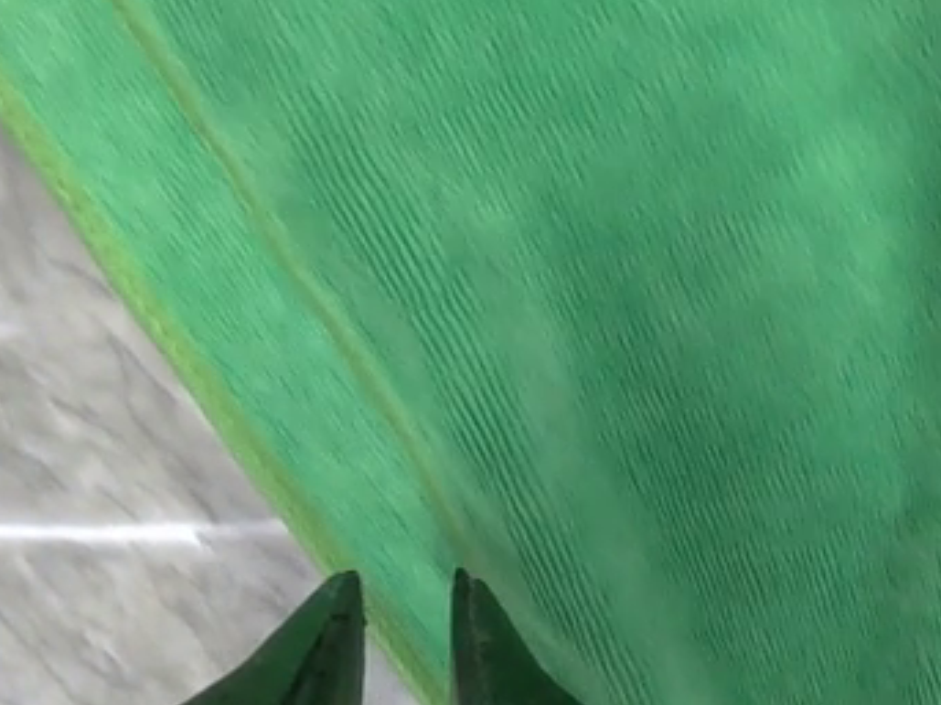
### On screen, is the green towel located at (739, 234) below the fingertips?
No

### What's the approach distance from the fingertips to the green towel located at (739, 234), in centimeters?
Approx. 4.0cm

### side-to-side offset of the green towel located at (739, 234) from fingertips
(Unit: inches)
1.8in to the right

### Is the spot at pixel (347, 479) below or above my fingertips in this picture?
Above

